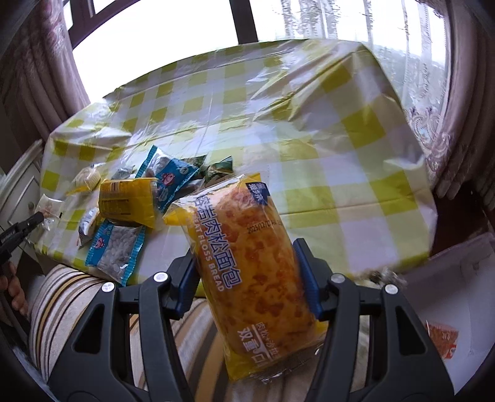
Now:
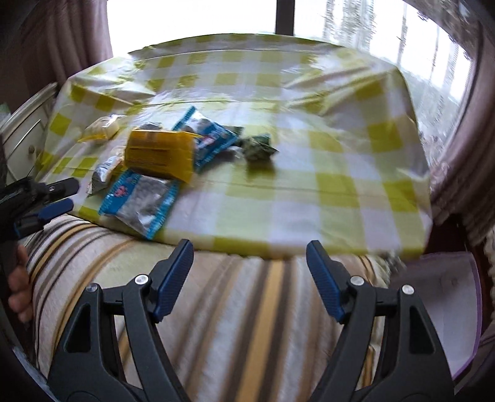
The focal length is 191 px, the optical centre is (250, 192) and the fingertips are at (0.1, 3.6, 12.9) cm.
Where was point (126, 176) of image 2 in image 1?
[104, 227]
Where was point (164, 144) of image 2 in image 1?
[125, 194]
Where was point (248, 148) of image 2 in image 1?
[207, 180]
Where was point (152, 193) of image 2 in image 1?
[123, 242]
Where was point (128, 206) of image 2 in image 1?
[105, 257]
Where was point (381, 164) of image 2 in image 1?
[365, 160]
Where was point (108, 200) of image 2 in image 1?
[90, 252]
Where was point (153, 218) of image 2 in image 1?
[126, 267]
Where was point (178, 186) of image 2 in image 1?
[144, 232]
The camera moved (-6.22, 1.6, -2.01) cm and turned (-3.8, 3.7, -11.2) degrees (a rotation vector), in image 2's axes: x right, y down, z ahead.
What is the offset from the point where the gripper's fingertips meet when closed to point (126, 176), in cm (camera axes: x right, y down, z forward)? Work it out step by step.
Match in image 1: (104, 227)
Lens distortion: too large to triangulate
Depth by eye ≈ 21.8 cm
Right of the camera ≈ -16.6 cm
Down from the camera ≈ -2.2 cm
From the fingertips = (right, down, depth) − fingertips = (-16.6, -2.2, 21.8) − (0.1, 3.6, 12.9) = (-16.7, -5.8, 8.9) cm
Would closing now pinch that exact spot? no
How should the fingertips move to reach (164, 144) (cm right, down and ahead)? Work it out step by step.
Match in image 1: (125, 194)
Lens distortion: too large to triangulate
Depth by eye ≈ 21.2 cm
Right of the camera ≈ -10.5 cm
Down from the camera ≈ -5.9 cm
From the fingertips = (right, down, depth) − fingertips = (-10.5, -5.9, 21.2) − (0.1, 3.6, 12.9) = (-10.6, -9.5, 8.3) cm
Would closing now pinch that exact spot? no
